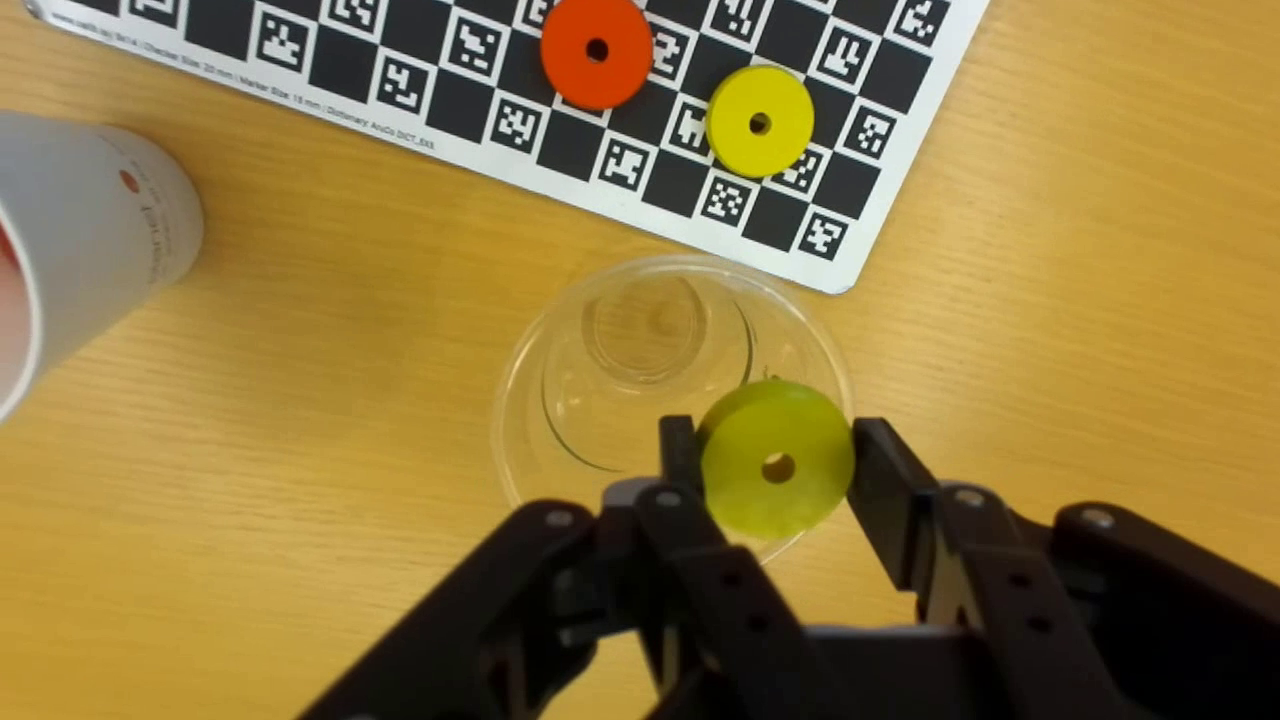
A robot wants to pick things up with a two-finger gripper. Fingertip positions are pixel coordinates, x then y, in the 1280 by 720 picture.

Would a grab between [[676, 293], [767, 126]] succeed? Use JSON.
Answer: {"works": false, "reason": "finger_hits_object"}

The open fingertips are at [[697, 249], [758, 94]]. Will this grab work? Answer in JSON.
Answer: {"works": false, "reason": "finger_hits_object"}

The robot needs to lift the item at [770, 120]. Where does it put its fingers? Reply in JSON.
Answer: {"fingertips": [[723, 198], [790, 35]]}

